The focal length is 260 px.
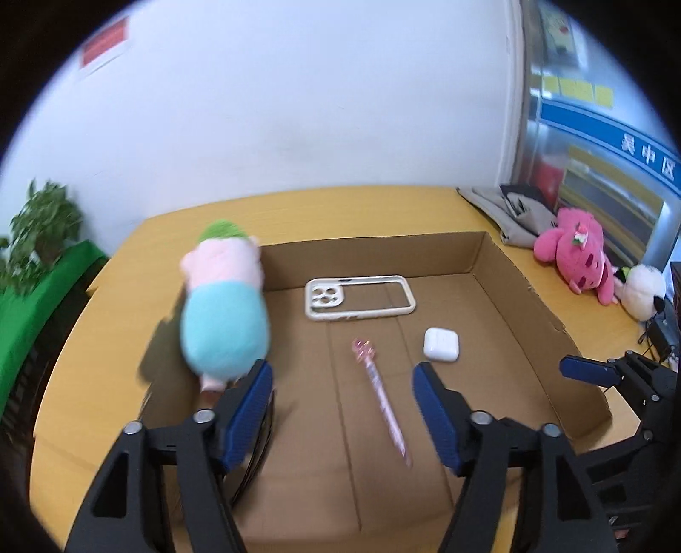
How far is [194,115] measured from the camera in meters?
0.534

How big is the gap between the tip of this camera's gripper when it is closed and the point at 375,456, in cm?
14.6

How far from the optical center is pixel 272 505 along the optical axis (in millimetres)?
170

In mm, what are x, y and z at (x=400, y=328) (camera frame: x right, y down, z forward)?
(75, 45, 331)

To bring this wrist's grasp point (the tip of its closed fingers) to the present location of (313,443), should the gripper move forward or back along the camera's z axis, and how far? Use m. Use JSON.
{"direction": "forward", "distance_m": 0.090}

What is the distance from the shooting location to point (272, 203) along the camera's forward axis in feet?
2.225

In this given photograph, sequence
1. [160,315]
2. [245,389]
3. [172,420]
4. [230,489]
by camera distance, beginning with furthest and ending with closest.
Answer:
1. [160,315]
2. [172,420]
3. [230,489]
4. [245,389]

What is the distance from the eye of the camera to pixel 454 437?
6.8cm

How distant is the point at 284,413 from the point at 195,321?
127 mm

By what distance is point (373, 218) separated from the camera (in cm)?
58.8

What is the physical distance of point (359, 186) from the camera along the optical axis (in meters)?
0.771

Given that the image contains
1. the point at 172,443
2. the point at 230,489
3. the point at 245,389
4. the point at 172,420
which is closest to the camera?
the point at 172,443

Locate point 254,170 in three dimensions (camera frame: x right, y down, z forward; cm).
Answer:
(-26.3, -37.2, 69.4)

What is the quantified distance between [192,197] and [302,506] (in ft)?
2.810

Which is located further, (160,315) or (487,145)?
(487,145)

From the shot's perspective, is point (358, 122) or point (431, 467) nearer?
point (431, 467)

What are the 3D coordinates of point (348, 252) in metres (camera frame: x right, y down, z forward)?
(0.009, -0.057, 0.361)

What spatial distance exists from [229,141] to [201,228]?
0.280m

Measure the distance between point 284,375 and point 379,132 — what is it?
717 millimetres

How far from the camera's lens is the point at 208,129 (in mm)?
574

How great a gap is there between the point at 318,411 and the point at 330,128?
28.21 inches

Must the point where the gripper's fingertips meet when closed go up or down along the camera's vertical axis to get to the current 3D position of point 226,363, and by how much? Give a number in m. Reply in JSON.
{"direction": "down", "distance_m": 0.030}

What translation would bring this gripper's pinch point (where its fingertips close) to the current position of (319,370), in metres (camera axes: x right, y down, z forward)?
(-0.025, 0.051, 0.154)

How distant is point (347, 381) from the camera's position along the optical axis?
274 millimetres

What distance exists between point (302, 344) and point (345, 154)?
624 millimetres

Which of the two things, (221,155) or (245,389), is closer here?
(245,389)

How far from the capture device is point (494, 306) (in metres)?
0.357
